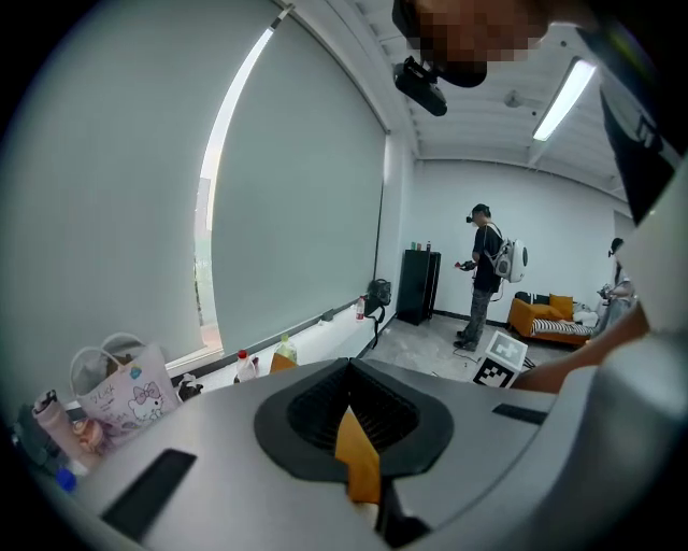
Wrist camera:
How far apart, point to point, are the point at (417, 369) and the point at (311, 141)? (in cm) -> approx 186 cm
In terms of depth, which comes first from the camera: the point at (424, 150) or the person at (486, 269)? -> Going with the person at (486, 269).
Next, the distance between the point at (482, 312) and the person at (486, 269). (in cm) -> I'd say 45 cm.
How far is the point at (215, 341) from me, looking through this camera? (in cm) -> Roughly 61 cm from the viewpoint.
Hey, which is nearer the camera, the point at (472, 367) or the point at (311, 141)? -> The point at (311, 141) is nearer the lens.
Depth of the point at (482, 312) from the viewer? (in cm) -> It's roughly 138 cm from the lens.
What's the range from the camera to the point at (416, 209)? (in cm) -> 254 cm or so.
